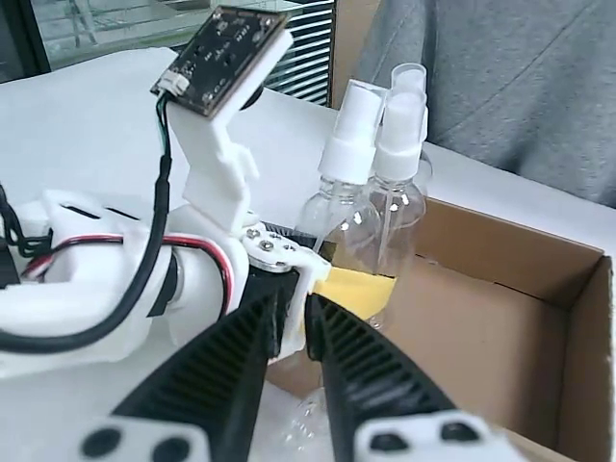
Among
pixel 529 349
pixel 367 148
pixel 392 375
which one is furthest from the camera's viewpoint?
pixel 529 349

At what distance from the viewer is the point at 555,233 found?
373 mm

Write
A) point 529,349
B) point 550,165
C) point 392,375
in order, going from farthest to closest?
point 550,165 > point 529,349 > point 392,375

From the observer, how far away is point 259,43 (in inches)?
4.82

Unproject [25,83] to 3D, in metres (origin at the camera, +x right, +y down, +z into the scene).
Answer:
(-0.363, -0.185, 0.542)

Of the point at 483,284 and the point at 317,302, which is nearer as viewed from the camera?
the point at 317,302

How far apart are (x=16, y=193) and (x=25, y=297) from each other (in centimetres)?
32.1

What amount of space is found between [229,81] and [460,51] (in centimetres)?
36.0

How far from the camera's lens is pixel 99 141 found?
44.6 cm

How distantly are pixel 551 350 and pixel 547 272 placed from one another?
51 millimetres

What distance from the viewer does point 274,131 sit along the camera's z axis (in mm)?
494

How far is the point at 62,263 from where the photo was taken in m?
0.125

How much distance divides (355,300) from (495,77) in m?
0.318

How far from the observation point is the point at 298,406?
0.236 meters

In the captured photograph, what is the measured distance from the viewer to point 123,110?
505 mm

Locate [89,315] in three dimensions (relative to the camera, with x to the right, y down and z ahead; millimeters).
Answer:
(-59, 22, 114)

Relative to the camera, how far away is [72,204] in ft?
0.491

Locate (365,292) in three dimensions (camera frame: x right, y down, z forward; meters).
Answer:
(0.021, 0.026, 0.186)

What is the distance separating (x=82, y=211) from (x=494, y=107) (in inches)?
15.15

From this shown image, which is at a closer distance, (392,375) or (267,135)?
(392,375)

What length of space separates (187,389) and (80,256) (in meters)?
0.060

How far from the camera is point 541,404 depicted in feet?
0.813

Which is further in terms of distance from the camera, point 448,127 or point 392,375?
point 448,127
